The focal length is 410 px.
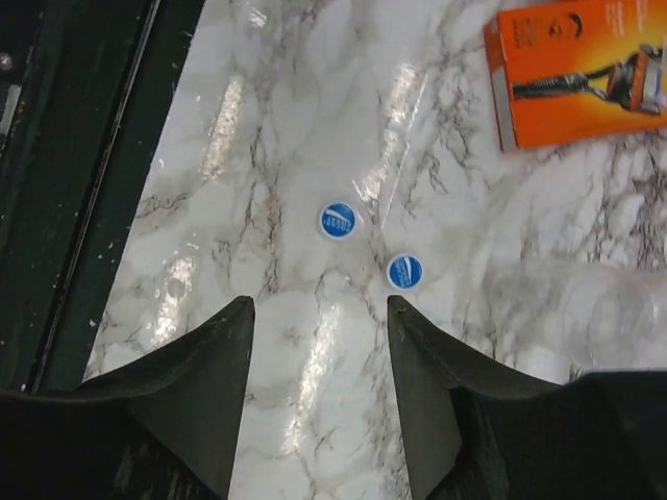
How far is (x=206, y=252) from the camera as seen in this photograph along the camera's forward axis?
1.011ft

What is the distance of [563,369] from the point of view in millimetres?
337

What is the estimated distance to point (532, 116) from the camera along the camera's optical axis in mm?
297

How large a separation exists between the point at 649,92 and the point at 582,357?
0.732ft

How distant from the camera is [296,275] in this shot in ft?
1.032

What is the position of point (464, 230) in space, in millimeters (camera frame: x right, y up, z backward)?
(101, 17, -322)

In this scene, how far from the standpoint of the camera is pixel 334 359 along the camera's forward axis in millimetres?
321

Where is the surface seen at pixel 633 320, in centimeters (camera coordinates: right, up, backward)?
(13.5, -3.1, -18.4)

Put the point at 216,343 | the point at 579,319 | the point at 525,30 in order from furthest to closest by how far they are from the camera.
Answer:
the point at 525,30
the point at 579,319
the point at 216,343

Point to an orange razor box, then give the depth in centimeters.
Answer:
(578,68), 29.7 centimeters

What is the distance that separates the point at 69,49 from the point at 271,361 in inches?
10.70

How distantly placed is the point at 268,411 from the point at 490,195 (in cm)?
24.4

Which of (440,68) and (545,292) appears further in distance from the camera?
(440,68)

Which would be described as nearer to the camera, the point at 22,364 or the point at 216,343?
the point at 216,343

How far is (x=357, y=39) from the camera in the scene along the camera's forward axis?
305 mm

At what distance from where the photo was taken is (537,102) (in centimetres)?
29.7

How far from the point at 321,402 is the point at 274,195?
166mm

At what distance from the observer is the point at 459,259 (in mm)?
323
